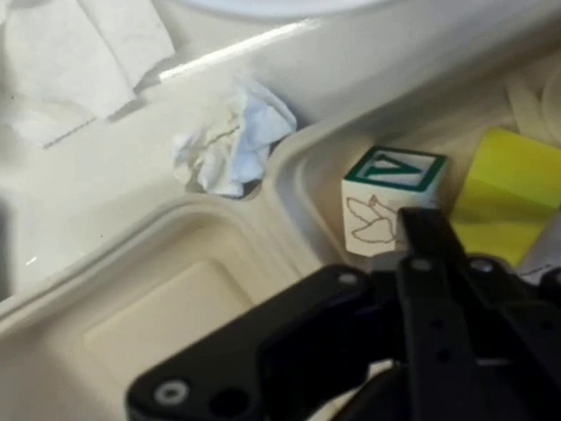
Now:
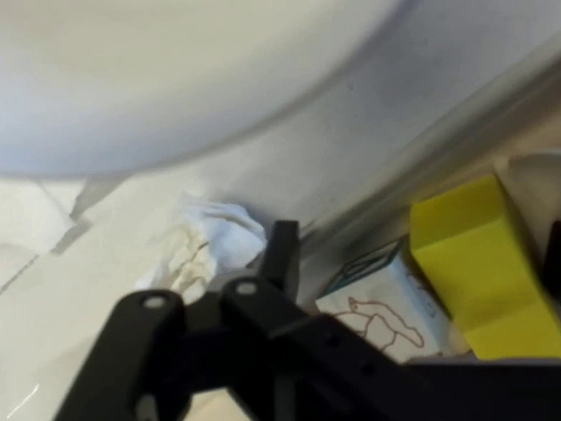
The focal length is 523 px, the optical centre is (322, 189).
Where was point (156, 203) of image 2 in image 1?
[211, 96]
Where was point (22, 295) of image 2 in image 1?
[71, 151]
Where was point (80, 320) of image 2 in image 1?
[116, 185]
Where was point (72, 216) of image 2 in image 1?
[135, 90]
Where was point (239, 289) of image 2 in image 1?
on the gripper
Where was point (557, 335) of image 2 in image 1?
hidden
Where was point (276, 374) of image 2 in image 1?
on the gripper
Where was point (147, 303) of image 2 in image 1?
on the gripper
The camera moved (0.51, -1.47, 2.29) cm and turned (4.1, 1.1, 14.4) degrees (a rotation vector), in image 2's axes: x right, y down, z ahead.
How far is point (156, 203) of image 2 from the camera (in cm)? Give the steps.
In image 1: (211, 96)
Lens distortion: small
Without the rotation = (211, 96) rotated by (-4.1, -1.1, -14.4) degrees = (187, 165)
Parallax in y = 165 - 203 = -38 px
Pixels from centre = 165 - 189 = -24 px
Depth = (focal length * move down - pixels from centre * move ahead) / parallax = (523 * (-1.47) - (-24) * 2.29) / (-38) = (-768.81 - (-54.96)) / (-38) = -713.85 / (-38) = 18.8 cm
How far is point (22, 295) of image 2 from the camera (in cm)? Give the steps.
In image 1: (71, 151)
Lens distortion: small
Without the rotation = (71, 151) rotated by (-4.1, -1.1, -14.4) degrees = (61, 253)
Parallax in y = 253 - 295 = -42 px
Pixels from centre = 253 - 189 = 64 px
Depth = (focal length * move down - pixels from centre * move ahead) / parallax = (523 * (-1.47) - 64 * 2.29) / (-42) = (-768.81 - 146.56) / (-42) = -915.37 / (-42) = 21.8 cm
